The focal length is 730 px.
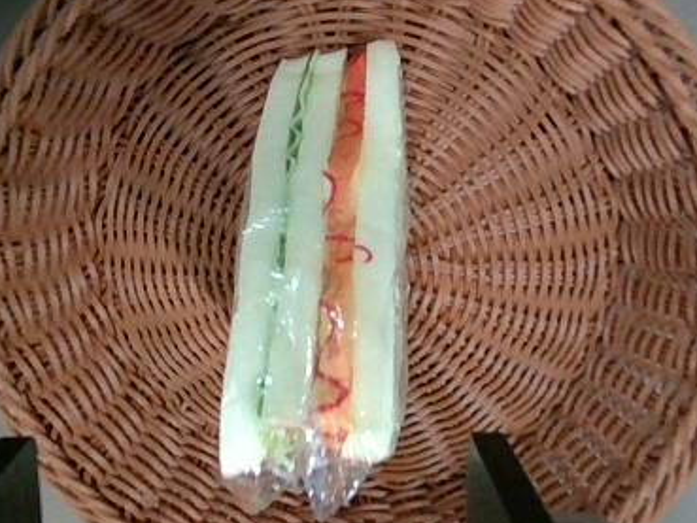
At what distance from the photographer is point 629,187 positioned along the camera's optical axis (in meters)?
0.273

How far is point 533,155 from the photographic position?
0.913 ft

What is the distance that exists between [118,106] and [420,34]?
0.124 meters

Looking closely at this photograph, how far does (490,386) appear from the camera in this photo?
0.310m

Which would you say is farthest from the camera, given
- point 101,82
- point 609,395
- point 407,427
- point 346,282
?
point 407,427

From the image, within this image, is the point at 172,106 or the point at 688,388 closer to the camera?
the point at 688,388

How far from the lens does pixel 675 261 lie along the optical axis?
0.866 ft

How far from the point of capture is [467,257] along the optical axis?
290 millimetres

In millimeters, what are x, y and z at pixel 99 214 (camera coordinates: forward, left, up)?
(310, 106, 20)

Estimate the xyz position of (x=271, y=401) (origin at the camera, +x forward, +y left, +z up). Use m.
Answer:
(0.202, 0.021, -0.038)

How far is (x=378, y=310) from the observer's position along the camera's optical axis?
0.213m

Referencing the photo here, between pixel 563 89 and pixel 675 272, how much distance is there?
0.258ft

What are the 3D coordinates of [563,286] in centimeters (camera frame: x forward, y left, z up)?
(29.3, -8.6, -1.0)

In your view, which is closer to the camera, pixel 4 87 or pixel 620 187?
pixel 4 87

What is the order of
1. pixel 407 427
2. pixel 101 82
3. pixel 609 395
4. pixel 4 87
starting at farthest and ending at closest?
pixel 407 427 → pixel 609 395 → pixel 101 82 → pixel 4 87

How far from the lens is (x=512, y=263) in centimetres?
29.0

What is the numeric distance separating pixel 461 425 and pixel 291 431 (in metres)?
0.139

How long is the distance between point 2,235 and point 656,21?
245 mm

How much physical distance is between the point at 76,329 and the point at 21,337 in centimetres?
2.4

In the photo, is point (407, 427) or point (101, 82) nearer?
point (101, 82)

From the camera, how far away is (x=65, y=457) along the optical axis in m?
0.302

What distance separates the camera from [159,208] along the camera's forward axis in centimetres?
30.6

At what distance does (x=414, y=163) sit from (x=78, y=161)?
13.5cm
